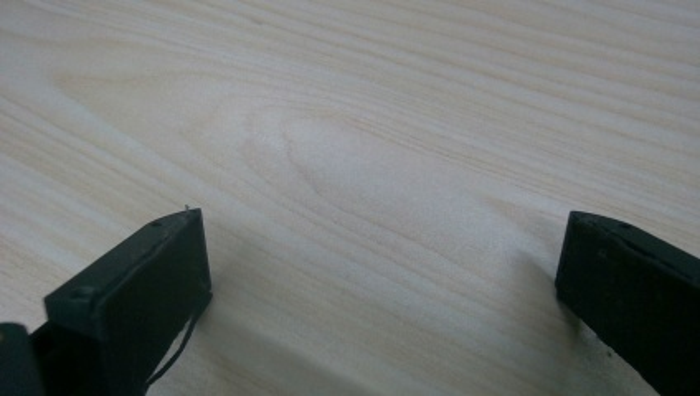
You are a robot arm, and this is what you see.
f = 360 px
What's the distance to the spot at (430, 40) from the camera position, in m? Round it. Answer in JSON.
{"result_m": 0.14}
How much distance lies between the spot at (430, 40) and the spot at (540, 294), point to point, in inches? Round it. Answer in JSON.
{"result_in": 4}
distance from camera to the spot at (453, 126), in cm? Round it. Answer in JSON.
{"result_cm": 12}
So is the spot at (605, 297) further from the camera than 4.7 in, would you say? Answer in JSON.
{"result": false}
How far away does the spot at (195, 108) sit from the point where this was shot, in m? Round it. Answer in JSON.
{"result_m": 0.13}
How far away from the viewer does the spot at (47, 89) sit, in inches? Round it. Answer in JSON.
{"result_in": 5}
